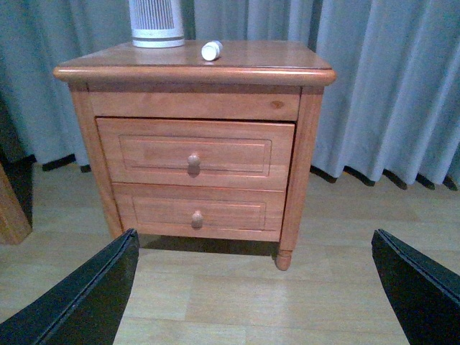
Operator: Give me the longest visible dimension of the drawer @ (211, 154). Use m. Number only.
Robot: 0.364
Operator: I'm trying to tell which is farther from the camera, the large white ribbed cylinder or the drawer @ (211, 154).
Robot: large white ribbed cylinder
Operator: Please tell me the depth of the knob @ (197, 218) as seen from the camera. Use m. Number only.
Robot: 0.634
